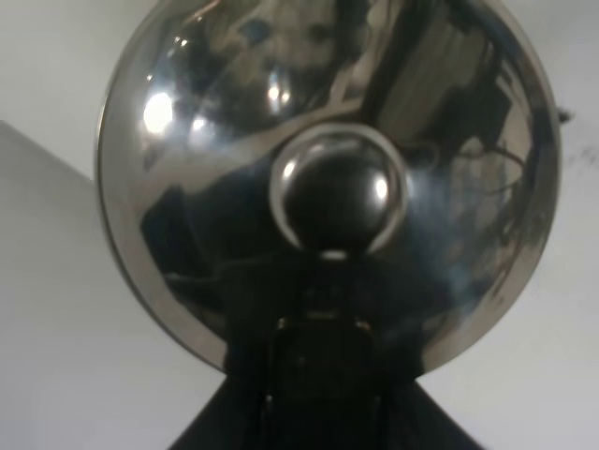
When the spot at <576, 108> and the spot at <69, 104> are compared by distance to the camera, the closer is the spot at <576, 108>.
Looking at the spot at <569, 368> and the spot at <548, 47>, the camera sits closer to the spot at <548, 47>.
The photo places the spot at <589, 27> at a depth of 194 mm.
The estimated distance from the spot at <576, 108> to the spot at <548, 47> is 30 mm.
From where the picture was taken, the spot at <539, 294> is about 332 mm away.
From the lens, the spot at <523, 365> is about 409 mm away.
